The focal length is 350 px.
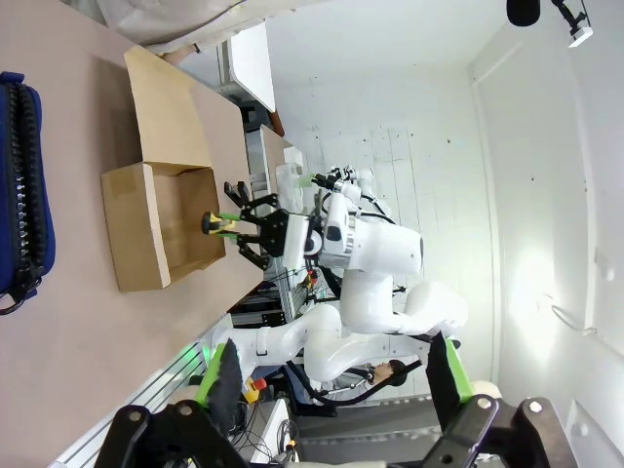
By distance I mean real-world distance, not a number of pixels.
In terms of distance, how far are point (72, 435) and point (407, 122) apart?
11.277 feet

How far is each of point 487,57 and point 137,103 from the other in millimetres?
3102

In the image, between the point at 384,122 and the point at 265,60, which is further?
the point at 384,122

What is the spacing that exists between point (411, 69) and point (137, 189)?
3351 millimetres

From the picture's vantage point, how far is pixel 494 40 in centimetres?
232.6

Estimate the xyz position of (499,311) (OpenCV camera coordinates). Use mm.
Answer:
(2001, 768, 3360)

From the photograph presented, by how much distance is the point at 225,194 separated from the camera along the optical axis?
945 mm

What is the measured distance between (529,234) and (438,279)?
114.3 centimetres

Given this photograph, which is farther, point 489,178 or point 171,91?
point 489,178

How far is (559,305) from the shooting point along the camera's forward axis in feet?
6.79

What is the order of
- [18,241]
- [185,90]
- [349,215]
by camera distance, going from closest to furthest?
[18,241], [349,215], [185,90]

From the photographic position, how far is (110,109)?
0.48m

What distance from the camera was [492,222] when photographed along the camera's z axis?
325.4 cm

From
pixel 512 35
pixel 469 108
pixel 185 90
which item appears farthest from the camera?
pixel 469 108

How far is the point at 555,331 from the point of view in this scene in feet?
6.97

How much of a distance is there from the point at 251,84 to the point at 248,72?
52mm

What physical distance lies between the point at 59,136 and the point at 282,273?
1722 millimetres

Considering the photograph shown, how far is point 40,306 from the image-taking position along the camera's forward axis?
12.72 inches

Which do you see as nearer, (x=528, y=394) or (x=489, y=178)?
(x=528, y=394)

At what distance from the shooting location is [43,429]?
277 mm

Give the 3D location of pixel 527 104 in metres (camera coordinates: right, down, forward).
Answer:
(1.581, -0.989, 2.122)

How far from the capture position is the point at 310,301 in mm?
2525

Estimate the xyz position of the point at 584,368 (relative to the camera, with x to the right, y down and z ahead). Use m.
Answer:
(1.768, 0.835, 1.694)
